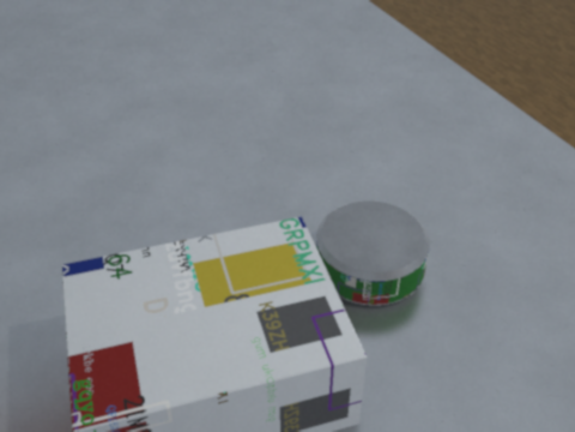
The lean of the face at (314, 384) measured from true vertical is 0 deg.
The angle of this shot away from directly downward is 48 deg.
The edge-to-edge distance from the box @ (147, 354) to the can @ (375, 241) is 0.6 inches.
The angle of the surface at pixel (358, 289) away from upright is 0 deg.
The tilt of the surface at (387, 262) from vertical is 90 deg.
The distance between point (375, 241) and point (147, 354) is 7.6 inches.
